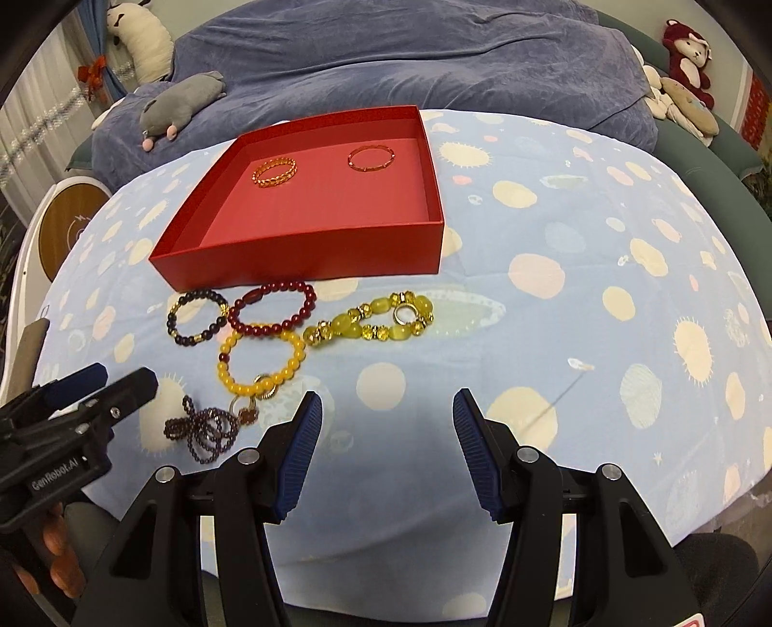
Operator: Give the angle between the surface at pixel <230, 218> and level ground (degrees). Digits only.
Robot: 2
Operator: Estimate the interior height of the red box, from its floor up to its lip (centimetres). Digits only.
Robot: 4.8
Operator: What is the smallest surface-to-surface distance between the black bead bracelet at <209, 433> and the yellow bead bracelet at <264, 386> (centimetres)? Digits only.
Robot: 1.3
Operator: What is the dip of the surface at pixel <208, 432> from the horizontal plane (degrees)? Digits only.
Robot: 2
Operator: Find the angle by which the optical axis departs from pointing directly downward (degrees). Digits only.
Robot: 33
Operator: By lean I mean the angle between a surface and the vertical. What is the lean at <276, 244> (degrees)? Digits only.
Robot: 1
